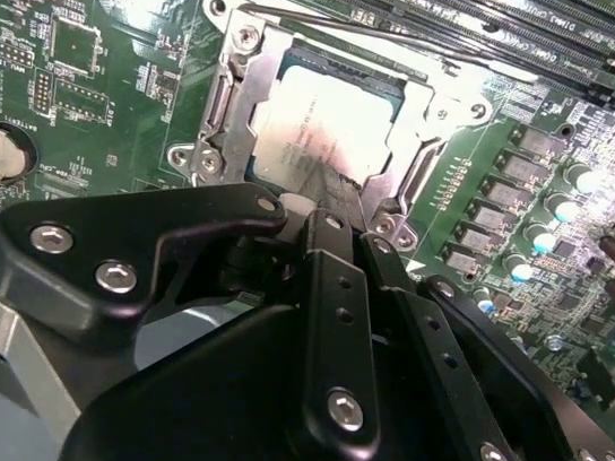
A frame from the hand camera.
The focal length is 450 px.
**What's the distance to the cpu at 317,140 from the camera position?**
15.6 centimetres

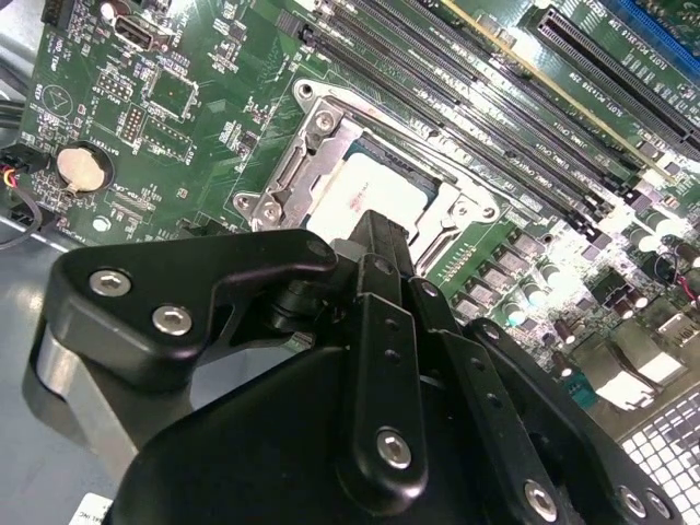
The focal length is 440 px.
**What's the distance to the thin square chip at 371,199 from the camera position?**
18.6 centimetres

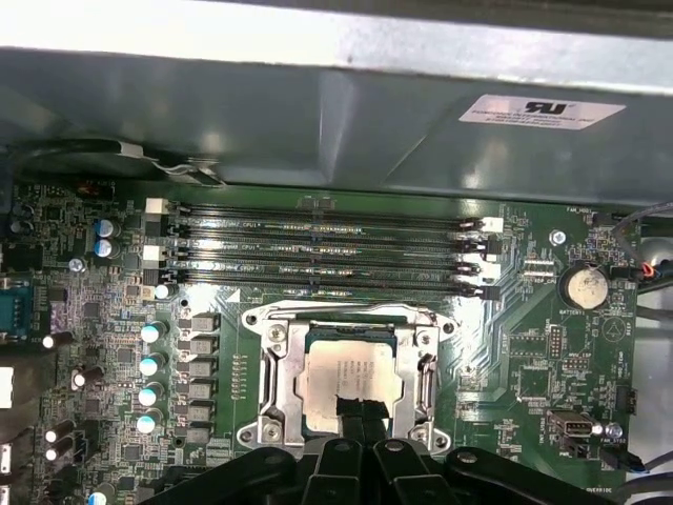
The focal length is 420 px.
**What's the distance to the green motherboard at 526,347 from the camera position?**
20.6 centimetres

